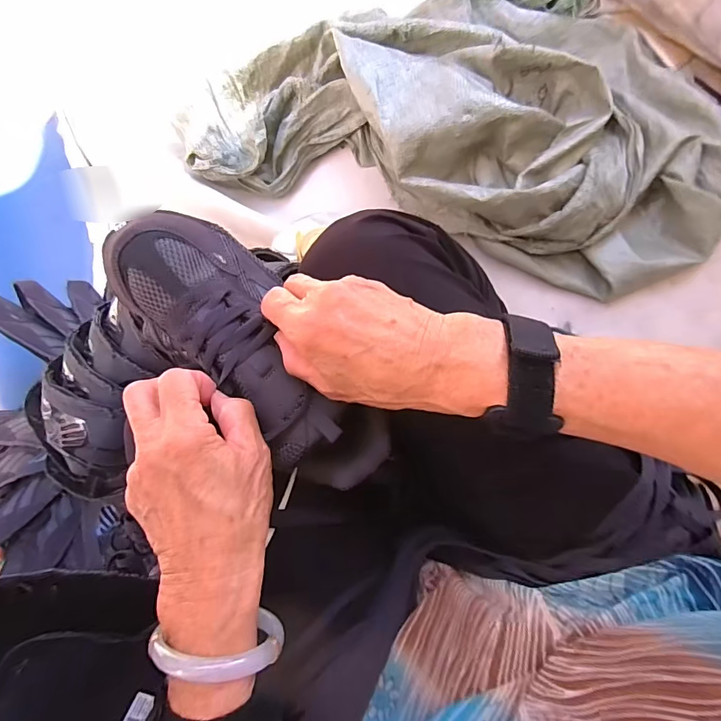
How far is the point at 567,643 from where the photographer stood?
11.08 inches

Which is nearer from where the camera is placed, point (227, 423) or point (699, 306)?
point (227, 423)

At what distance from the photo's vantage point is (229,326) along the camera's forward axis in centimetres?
28.5

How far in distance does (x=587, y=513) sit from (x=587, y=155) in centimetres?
55.8

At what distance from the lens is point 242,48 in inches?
31.50

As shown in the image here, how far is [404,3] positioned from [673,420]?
2.980ft

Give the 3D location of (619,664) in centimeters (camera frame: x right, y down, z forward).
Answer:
(13.0, 15.5, 26.1)

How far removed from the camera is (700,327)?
74.2 cm

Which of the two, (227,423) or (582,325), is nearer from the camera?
(227,423)

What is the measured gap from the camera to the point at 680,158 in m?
0.67

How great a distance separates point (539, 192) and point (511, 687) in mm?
561

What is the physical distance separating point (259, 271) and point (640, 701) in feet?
1.08

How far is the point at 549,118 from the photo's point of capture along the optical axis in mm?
638

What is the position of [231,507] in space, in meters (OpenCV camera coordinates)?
(-0.068, 0.073, 0.222)

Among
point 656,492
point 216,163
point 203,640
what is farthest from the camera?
point 216,163

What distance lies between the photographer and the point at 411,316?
0.799ft

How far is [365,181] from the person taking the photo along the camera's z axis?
0.75 m

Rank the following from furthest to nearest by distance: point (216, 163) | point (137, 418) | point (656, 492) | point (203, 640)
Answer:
1. point (216, 163)
2. point (656, 492)
3. point (137, 418)
4. point (203, 640)

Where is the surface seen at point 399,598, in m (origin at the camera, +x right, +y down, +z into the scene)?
(0.025, 0.177, 0.355)

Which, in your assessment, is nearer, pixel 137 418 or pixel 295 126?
pixel 137 418

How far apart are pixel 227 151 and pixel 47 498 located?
1.978 feet

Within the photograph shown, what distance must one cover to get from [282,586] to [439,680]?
11.6 cm

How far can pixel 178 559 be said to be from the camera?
0.726ft
